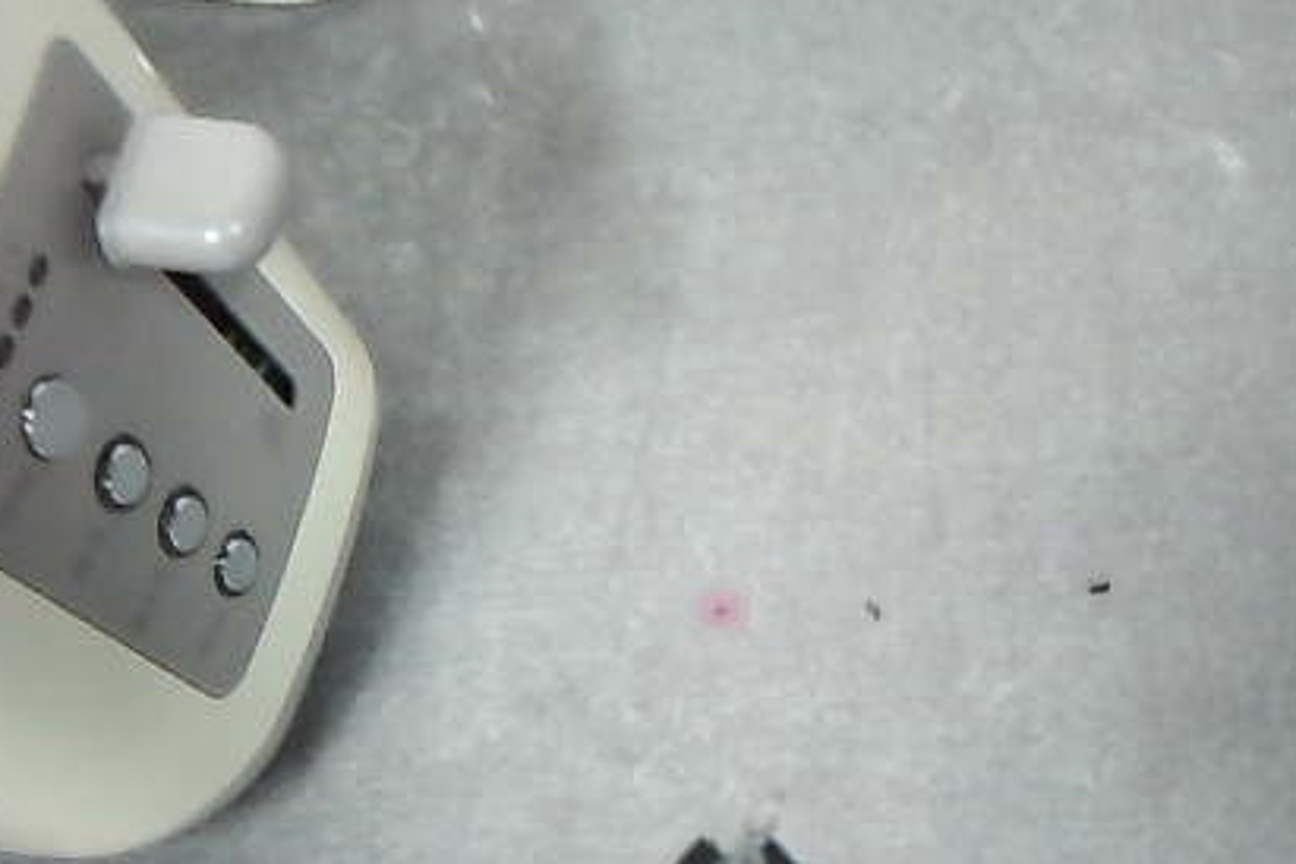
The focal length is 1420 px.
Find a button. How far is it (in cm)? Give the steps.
Position in the image: (55, 420)
Endpoints: (56, 376), (56, 458)
Size in pixels = 458 - 376 = 82 px
Real size ~ 1.3 cm
Depth = focal length * real size / size in pixels = 1420 * 1.3 / 82 = 22.5 cm
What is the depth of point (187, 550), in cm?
27.4
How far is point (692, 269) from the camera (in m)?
0.378
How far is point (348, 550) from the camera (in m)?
0.336
